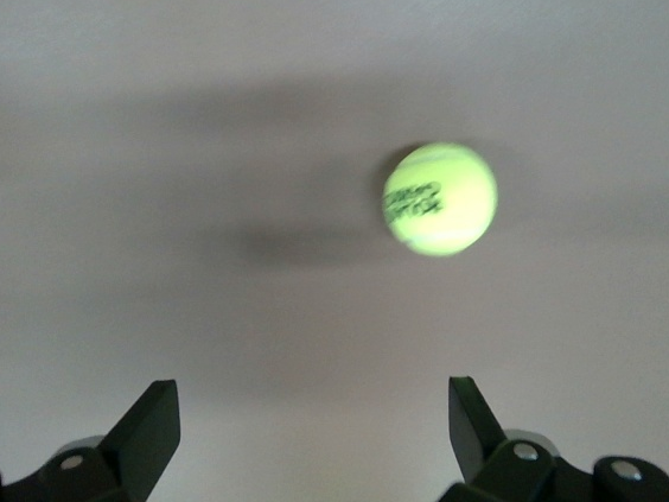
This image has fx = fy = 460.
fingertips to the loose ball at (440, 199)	right: 6.6 cm, up: 5.9 cm, forward: 10.4 cm
